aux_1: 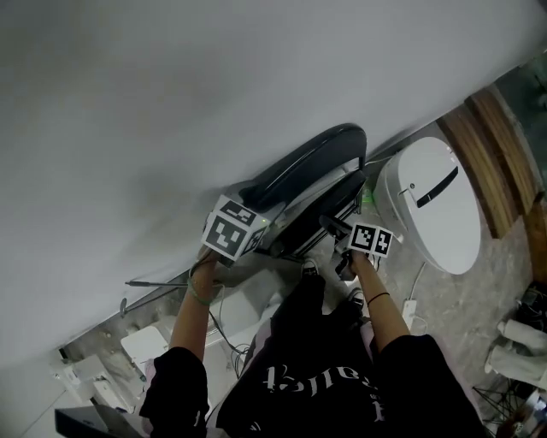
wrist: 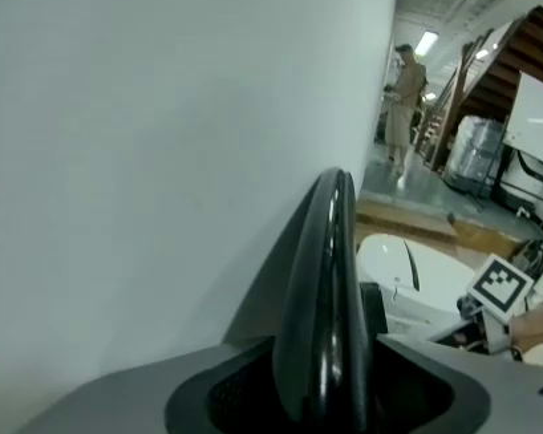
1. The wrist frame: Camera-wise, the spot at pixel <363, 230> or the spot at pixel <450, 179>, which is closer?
the spot at pixel <363, 230>
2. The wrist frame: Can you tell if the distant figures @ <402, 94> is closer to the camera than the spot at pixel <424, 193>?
no
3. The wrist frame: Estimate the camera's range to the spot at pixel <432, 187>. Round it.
approx. 2.1 metres
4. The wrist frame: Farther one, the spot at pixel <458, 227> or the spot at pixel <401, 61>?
the spot at pixel <401, 61>
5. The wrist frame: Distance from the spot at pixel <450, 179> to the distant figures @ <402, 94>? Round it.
approx. 1.4 metres
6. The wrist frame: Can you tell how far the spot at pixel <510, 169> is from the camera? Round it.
approx. 1.5 metres
